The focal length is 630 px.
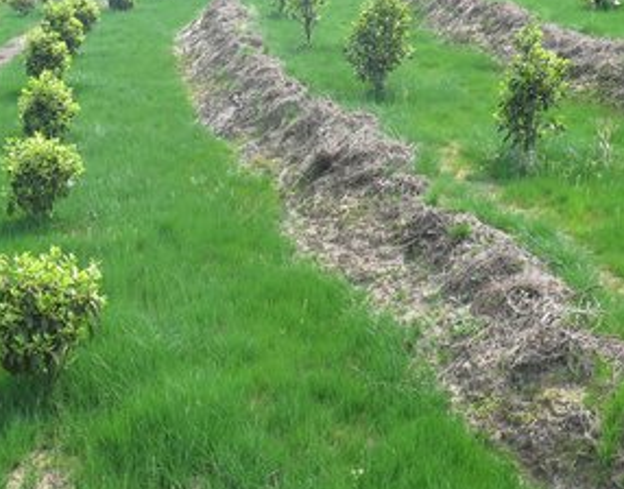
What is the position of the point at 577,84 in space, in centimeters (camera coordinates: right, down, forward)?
(480, -297, 1337)

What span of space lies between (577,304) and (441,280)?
127 cm

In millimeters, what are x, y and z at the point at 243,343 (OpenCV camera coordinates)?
(-674, 947, 5878)

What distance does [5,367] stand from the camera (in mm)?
4999

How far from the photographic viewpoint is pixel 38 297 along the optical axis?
4.91 meters

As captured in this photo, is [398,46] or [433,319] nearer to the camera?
[433,319]

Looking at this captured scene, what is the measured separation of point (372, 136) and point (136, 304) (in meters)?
5.10

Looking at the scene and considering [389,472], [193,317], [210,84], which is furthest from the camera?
[210,84]

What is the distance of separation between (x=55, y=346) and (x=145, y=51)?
722 inches

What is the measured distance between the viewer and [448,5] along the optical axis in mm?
22148

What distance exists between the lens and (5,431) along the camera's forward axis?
4.62 m

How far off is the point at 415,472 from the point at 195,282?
3.47 metres

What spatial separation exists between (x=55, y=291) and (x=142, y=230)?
3345 millimetres

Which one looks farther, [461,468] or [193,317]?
[193,317]

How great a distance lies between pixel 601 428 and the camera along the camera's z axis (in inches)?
186

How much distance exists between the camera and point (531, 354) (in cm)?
539

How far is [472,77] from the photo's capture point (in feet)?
49.3

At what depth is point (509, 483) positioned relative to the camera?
4.45m

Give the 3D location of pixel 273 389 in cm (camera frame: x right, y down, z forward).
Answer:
(-35, 124, 531)

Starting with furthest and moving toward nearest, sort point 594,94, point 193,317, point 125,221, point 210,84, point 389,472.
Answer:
1. point 210,84
2. point 594,94
3. point 125,221
4. point 193,317
5. point 389,472

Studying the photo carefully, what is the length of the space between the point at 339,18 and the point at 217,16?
4.53 metres

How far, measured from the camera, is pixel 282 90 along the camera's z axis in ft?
44.5

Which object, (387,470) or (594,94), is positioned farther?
(594,94)
